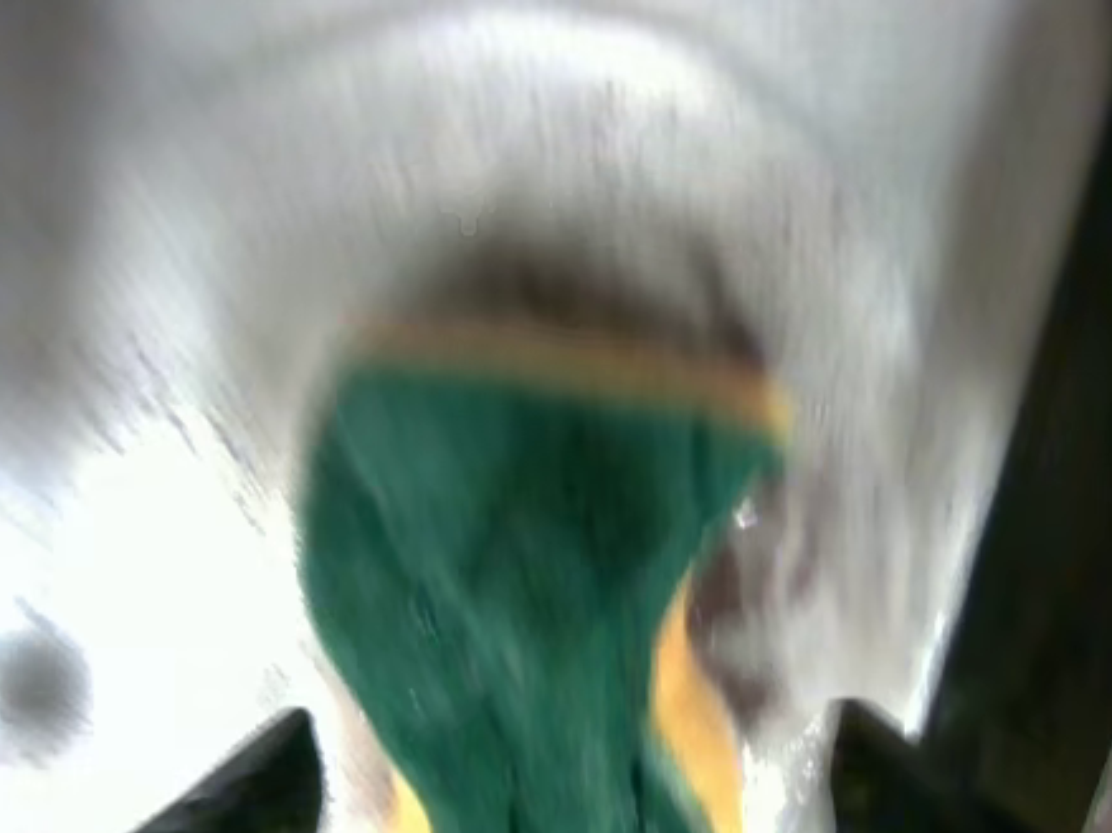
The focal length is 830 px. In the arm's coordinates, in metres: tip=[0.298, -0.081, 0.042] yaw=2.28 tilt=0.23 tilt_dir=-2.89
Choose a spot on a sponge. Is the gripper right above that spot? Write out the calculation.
Sponge: at (538, 457)
Spot straight below the gripper: (549, 579)
Offset right in the picture ≈ -0.003 m
Offset up in the picture ≈ 0.029 m
Picture right, in the arm's axes = (cos(yaw), sin(yaw)) = (cos(2.28), sin(2.28)) = (-0.651, 0.759)
Picture up, in the arm's axes = (-sin(yaw), cos(yaw)) = (-0.759, -0.651)
Move = offset right × picture right + offset up × picture up = -0.003 × (-0.651, 0.759) + 0.029 × (-0.759, -0.651) = (-0.020, -0.021) m
Goal = tip + move = (0.298, -0.081) + (-0.020, -0.021) = (0.278, -0.102) m
Length of the move = √((-0.020)² + (-0.021)²) = 0.029 m
Lined up (within 0.02 m)? 0.029 ≥ 0.02, so no
